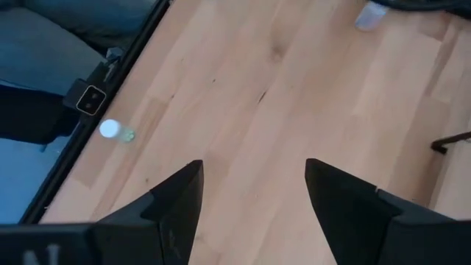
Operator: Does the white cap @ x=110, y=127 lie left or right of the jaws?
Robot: left
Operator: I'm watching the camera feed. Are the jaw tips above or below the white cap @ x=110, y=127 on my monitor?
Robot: below
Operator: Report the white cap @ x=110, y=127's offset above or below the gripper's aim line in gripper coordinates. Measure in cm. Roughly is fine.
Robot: down by 6 cm
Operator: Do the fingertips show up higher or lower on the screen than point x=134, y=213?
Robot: higher
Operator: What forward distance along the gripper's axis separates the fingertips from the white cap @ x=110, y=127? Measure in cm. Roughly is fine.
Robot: 23 cm
